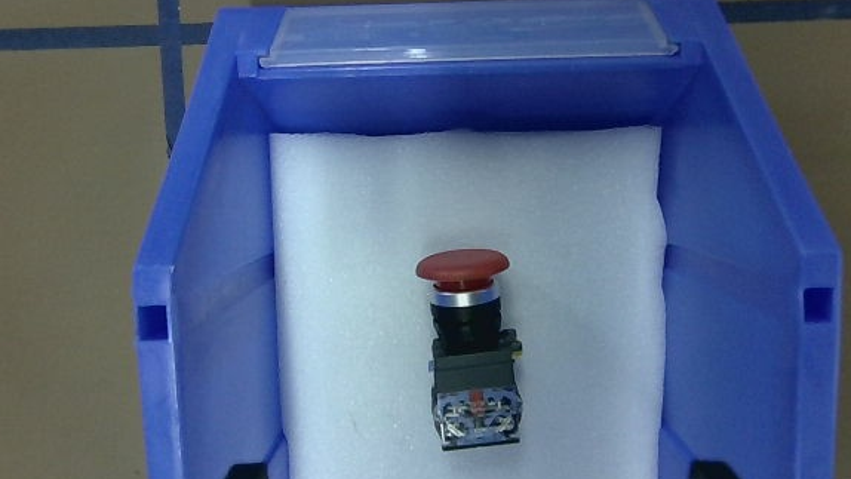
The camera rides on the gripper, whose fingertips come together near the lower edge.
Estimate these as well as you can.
The red button is located 0.118 m from the end effector's fingertips.
